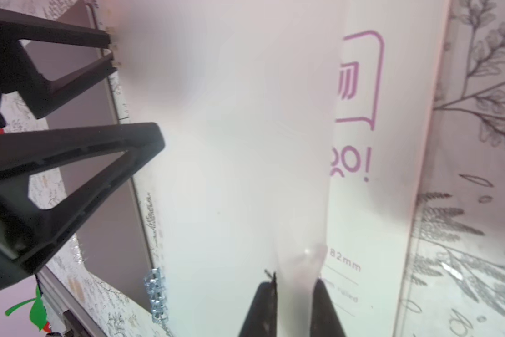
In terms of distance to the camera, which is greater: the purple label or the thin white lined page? thin white lined page
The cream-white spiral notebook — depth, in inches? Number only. 3.9
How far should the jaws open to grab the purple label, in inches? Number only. 0.6
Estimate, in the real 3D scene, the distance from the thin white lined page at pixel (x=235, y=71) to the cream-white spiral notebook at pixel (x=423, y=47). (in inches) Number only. 3.5
